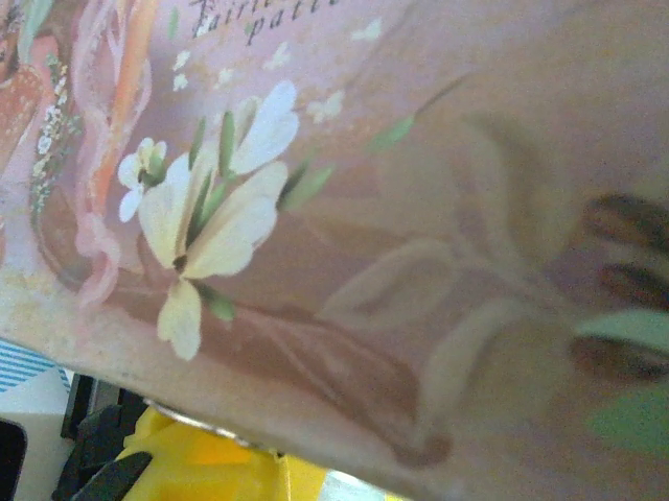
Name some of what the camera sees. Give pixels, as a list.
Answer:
- pink illustrated tin (345, 209)

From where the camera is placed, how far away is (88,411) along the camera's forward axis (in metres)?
0.156

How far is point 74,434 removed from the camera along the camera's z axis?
153 mm
